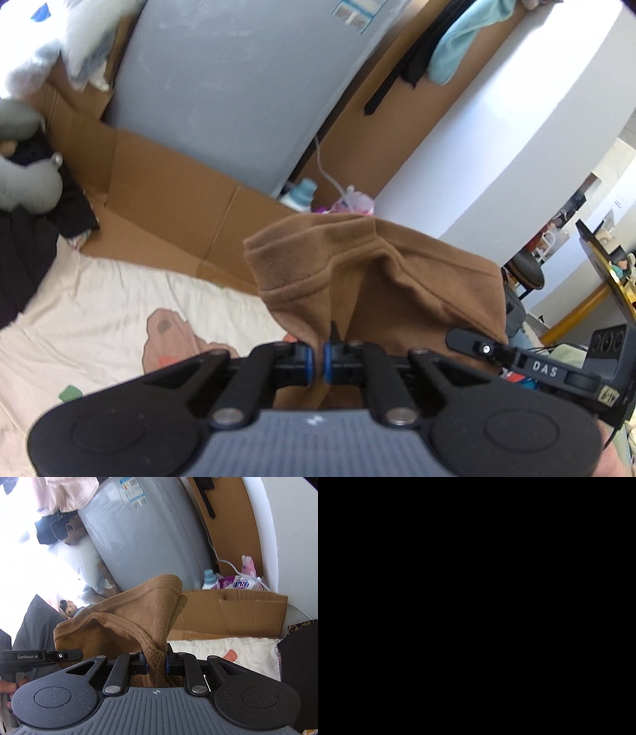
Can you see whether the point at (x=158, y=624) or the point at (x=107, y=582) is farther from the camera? point at (x=107, y=582)
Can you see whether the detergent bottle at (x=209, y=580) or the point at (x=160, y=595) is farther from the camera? detergent bottle at (x=209, y=580)
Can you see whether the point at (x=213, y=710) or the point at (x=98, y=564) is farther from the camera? point at (x=98, y=564)
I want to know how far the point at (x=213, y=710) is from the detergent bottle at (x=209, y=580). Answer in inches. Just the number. 23.1
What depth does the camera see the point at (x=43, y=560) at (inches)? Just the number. 27.7
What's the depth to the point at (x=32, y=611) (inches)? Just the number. 25.4
